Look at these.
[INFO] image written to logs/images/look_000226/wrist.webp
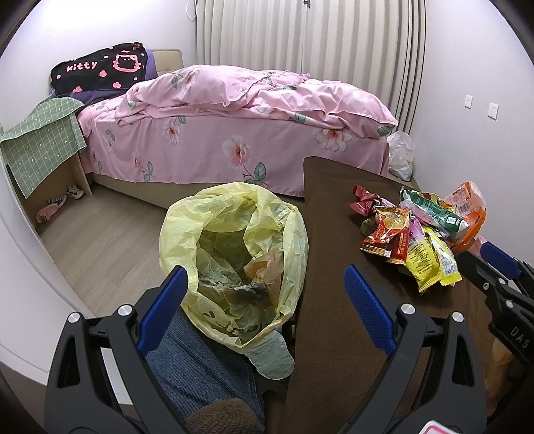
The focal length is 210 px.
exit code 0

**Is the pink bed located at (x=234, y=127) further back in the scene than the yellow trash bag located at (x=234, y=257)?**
yep

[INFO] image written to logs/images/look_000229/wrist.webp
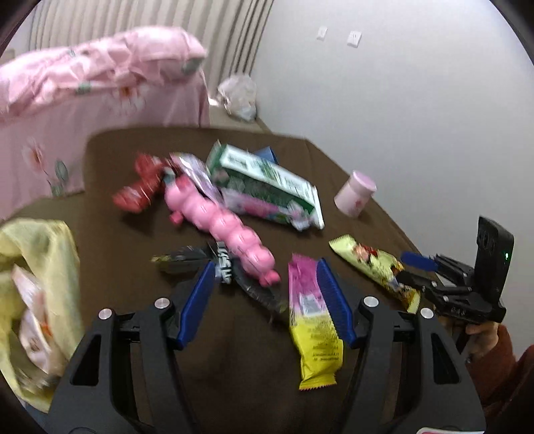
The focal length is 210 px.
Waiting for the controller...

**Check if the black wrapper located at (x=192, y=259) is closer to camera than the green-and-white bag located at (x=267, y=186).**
yep

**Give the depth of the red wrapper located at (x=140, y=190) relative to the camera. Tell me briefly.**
Roughly 18 cm.

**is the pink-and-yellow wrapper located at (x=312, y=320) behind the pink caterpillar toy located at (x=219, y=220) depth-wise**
nope

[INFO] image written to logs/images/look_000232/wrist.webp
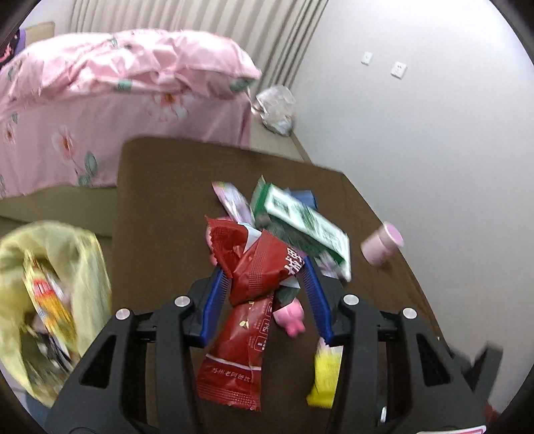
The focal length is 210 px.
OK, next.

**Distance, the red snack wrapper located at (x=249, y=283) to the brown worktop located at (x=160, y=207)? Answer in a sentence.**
I get 18 cm.

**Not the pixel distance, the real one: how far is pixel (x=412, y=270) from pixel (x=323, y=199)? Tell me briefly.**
Straight line: 64 cm.

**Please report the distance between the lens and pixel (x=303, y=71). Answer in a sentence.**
I'd estimate 166 cm.

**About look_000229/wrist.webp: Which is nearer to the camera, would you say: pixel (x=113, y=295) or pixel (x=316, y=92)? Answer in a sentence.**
Pixel (x=113, y=295) is nearer.

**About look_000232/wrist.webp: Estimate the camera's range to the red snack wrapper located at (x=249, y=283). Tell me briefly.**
10 cm.

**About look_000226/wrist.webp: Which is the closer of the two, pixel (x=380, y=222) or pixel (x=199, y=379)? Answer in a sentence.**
That would be pixel (x=199, y=379).

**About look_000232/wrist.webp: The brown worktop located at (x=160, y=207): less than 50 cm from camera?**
yep

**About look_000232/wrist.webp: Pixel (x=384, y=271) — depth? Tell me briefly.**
Looks like 32 cm.

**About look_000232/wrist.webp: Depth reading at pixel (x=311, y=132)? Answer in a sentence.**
Pixel (x=311, y=132) sits about 152 cm away.

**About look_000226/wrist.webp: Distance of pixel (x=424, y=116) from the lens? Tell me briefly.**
138 cm.

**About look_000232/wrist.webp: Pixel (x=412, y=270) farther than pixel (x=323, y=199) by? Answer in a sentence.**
That's about 27 cm.

